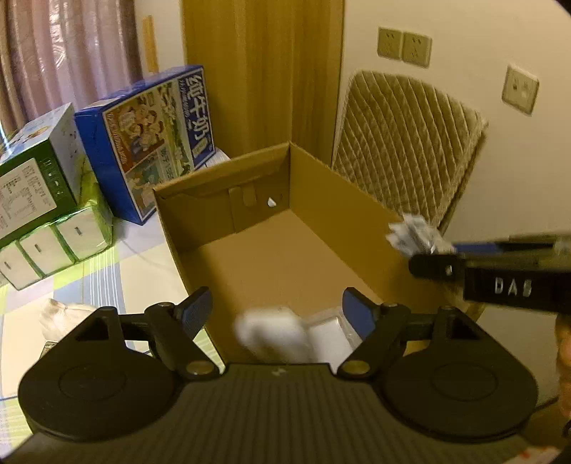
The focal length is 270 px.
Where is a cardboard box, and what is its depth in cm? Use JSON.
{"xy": [266, 227], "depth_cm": 43.4}
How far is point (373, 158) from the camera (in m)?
0.73
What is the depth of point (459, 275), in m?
0.12
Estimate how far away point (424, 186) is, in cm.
60.8
